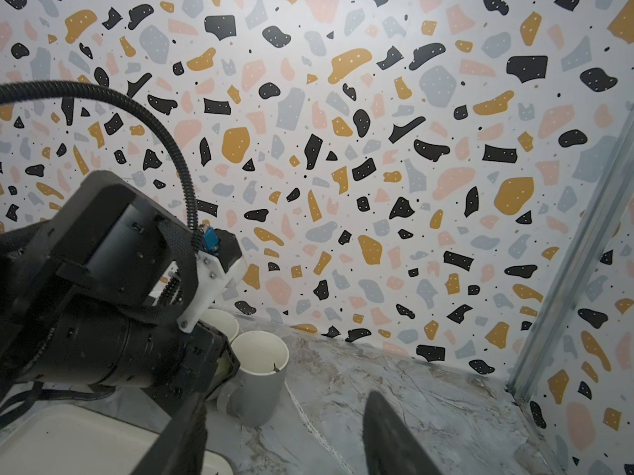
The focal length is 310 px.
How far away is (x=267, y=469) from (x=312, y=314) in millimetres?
313

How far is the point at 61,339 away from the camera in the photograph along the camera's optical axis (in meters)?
0.161

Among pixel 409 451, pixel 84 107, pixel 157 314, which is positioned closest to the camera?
pixel 409 451

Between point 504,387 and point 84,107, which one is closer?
point 84,107

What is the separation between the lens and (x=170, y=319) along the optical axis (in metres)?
0.237

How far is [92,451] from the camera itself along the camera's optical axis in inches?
13.54

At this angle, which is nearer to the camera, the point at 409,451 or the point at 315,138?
the point at 409,451

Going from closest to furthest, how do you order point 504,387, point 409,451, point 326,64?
point 409,451 → point 326,64 → point 504,387

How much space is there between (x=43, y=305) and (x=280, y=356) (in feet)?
1.040

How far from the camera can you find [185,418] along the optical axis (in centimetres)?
7.8

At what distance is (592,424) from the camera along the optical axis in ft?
1.707

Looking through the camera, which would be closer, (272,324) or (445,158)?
(445,158)

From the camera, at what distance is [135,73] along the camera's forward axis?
0.546m

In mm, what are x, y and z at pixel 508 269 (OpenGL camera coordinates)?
(347, -55, -609)

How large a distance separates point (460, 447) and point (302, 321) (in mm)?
332

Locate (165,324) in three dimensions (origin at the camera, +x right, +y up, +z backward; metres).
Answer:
(-0.122, -0.066, -0.235)

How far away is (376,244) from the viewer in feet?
2.017

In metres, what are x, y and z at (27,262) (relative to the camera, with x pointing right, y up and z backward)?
(-0.166, -0.013, -0.159)

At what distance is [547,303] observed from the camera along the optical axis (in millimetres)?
610

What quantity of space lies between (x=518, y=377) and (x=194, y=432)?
740mm

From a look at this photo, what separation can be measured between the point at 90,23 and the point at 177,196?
1.086 feet

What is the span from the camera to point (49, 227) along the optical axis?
169mm

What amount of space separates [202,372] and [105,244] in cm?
12.4
